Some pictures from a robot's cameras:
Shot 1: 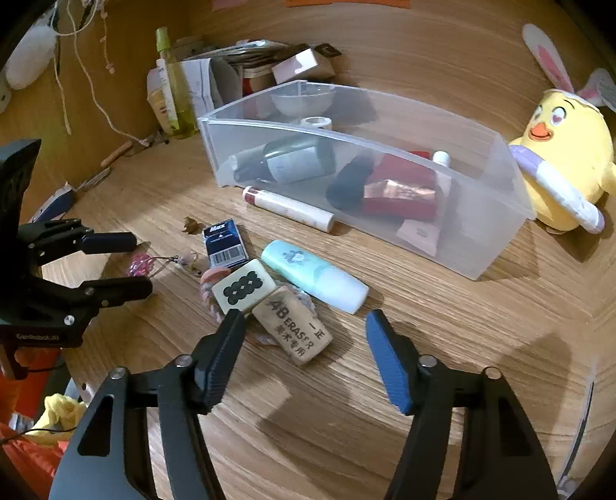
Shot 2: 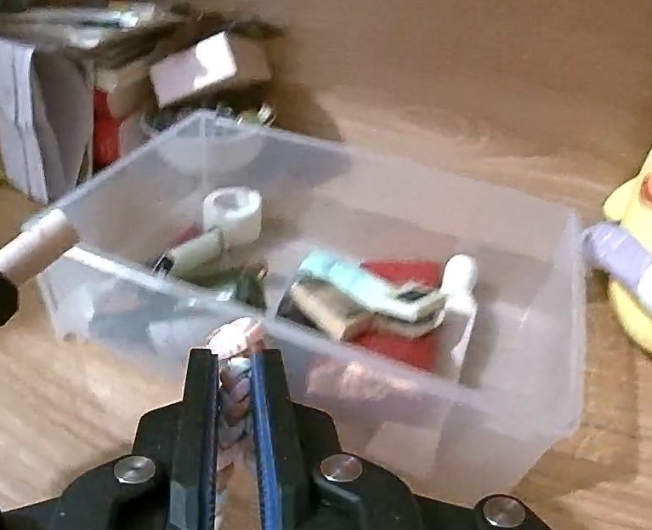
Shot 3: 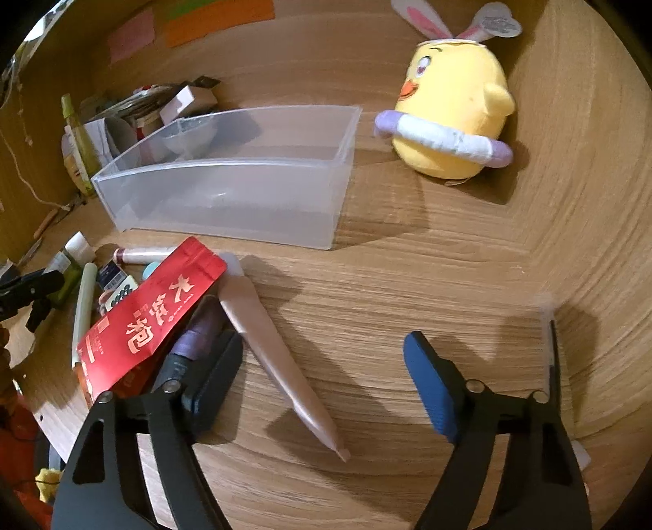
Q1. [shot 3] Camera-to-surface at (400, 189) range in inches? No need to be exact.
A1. 10 inches

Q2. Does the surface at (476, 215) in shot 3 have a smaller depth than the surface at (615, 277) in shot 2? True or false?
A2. True

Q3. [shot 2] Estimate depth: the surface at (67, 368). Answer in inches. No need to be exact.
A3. 10 inches

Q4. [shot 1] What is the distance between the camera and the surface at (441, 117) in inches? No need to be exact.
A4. 8 inches

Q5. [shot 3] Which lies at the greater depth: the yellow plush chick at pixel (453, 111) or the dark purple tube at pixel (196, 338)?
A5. The yellow plush chick

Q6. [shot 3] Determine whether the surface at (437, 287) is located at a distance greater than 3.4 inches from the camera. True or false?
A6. True

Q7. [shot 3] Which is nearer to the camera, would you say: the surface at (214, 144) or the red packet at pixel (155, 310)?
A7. The red packet at pixel (155, 310)

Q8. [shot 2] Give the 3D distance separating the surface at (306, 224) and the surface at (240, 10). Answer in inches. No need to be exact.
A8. 8 inches

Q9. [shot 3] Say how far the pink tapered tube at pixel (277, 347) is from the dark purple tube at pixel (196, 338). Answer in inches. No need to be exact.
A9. 2 inches

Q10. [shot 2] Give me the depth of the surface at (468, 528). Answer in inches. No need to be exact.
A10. 3 inches

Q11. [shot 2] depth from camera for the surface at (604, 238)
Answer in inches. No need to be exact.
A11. 11 inches

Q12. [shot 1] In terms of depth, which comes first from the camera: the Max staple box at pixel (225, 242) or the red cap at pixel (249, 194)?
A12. The Max staple box

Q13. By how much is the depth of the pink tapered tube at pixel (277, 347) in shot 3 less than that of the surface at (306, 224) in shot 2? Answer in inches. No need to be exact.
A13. 9 inches

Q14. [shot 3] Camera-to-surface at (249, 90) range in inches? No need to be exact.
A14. 13 inches

